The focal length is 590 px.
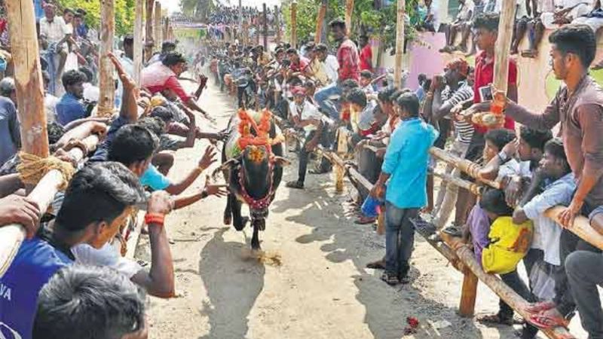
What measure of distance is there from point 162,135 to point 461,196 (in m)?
3.45

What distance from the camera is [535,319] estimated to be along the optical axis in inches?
152

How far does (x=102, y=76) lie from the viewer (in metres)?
6.78

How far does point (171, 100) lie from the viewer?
8.23 metres

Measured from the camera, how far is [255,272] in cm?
642

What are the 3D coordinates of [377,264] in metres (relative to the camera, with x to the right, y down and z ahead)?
(0.83, 1.05, 6.48)

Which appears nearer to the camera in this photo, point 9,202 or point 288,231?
point 9,202

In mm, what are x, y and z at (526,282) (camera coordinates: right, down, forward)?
(2181, 1093, 5699)

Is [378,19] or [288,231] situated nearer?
[288,231]

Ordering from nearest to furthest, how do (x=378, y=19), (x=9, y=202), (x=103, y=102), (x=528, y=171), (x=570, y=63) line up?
1. (x=9, y=202)
2. (x=570, y=63)
3. (x=528, y=171)
4. (x=103, y=102)
5. (x=378, y=19)

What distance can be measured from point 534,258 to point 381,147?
3.10m

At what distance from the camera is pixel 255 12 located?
124 feet

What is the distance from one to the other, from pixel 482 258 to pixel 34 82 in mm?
3502

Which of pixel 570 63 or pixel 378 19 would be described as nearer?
pixel 570 63

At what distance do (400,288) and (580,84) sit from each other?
2.97 metres

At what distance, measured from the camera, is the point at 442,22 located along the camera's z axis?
15523mm

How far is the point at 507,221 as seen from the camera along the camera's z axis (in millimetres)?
4457

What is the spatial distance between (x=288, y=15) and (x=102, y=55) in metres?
17.7

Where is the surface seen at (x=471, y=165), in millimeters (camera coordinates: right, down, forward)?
(1498, -37, 5180)

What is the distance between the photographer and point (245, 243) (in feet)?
24.2

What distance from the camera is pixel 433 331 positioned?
5.08 meters

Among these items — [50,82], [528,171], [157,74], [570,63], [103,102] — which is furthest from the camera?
[50,82]

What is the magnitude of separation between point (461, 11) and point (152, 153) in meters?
11.5
